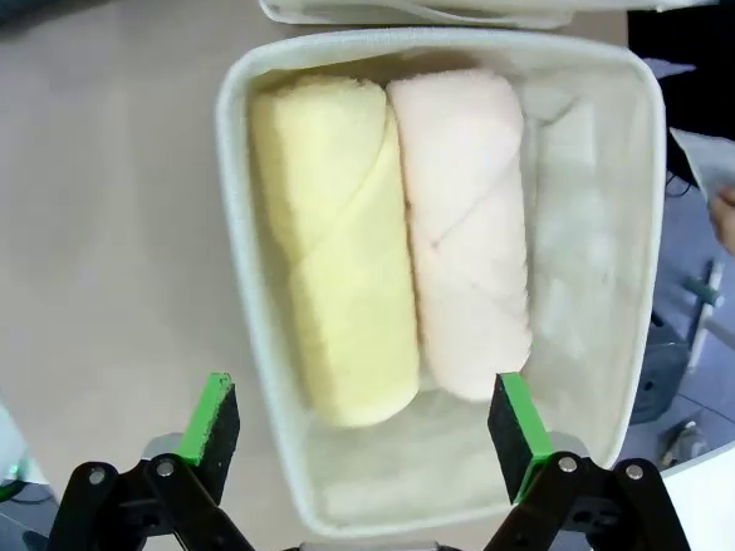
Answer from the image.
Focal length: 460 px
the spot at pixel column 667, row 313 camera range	128.4 centimetres.
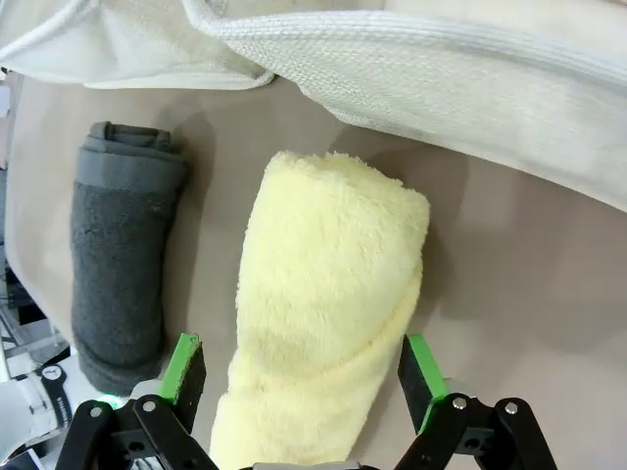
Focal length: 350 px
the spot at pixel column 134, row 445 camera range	8.9 centimetres.
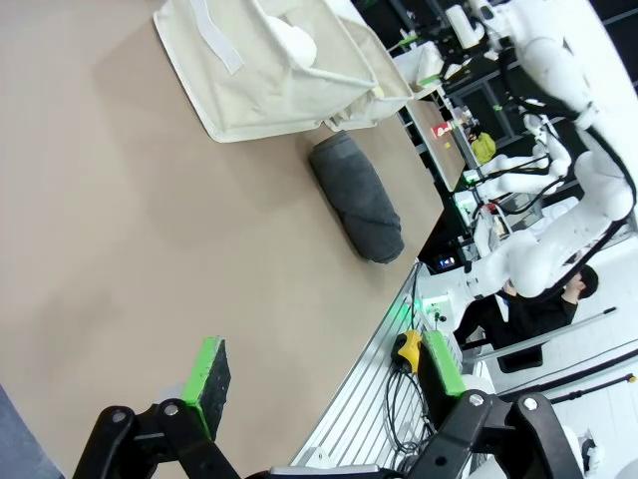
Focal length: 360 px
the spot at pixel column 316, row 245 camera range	48.1 centimetres.
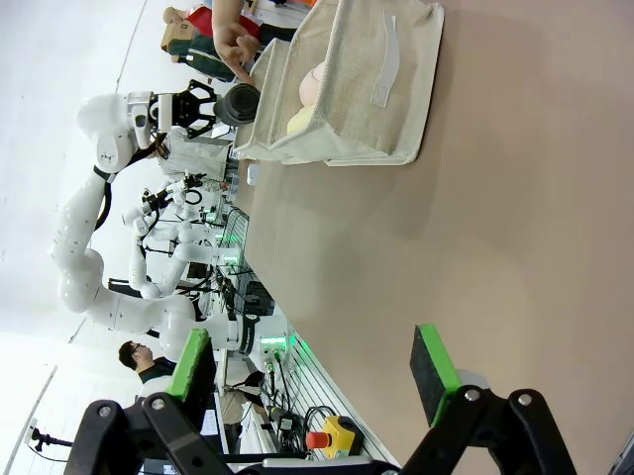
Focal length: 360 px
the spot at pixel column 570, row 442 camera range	17.6 centimetres.
